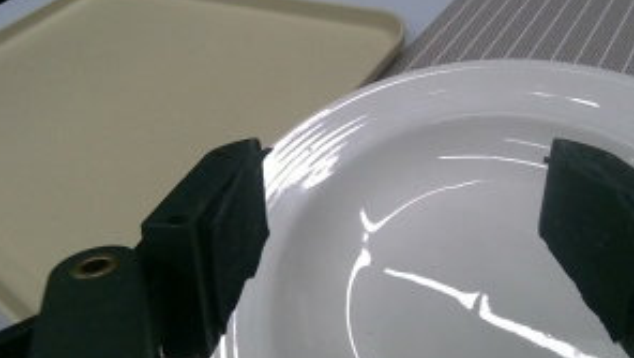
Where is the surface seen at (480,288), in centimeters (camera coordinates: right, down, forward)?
(6.1, 4.1, 17.0)

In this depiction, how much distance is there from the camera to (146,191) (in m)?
0.264

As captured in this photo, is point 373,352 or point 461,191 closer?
point 373,352

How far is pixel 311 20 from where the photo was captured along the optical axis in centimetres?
34.7

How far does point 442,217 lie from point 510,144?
4.4 centimetres

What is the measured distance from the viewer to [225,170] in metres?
0.088

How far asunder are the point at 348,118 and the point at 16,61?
0.348 m

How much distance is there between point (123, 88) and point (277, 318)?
0.248 m

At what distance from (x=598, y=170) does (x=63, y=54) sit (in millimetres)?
433

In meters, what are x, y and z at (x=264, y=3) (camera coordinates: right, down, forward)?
(-0.041, -0.140, 0.372)

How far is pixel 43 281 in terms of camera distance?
9.39 inches

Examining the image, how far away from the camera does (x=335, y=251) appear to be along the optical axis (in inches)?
7.47

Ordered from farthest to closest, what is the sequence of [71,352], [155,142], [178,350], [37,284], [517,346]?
1. [155,142]
2. [37,284]
3. [517,346]
4. [178,350]
5. [71,352]

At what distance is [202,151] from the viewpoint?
0.276 m

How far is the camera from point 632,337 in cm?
7.0

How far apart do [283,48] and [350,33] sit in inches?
1.89

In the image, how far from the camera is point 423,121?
0.675 feet

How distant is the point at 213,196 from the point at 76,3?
48.8cm

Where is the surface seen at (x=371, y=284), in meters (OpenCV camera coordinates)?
(0.022, 0.041, 0.182)

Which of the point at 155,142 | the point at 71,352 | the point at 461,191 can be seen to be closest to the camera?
the point at 71,352

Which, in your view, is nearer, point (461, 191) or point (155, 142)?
point (461, 191)

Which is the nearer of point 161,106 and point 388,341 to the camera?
point 388,341

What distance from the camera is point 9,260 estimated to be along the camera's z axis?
25.5 cm
